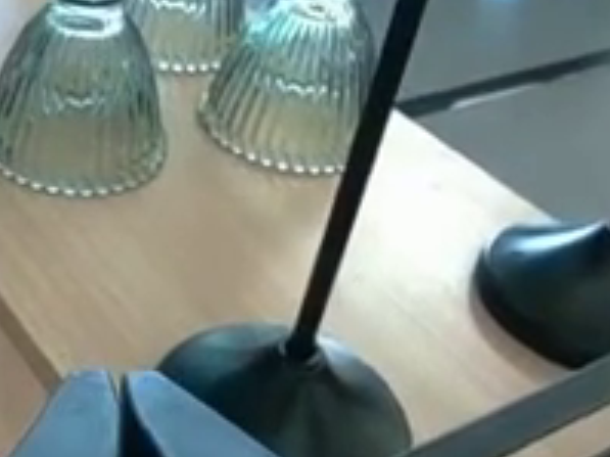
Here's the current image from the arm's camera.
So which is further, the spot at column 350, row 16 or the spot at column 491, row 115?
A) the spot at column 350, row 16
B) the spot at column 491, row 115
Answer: B) the spot at column 491, row 115
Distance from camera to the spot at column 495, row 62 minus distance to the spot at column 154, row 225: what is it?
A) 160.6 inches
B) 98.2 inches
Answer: B) 98.2 inches
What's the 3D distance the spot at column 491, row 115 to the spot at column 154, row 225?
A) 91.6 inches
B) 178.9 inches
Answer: A) 91.6 inches
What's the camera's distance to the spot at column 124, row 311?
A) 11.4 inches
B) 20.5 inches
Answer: A) 11.4 inches
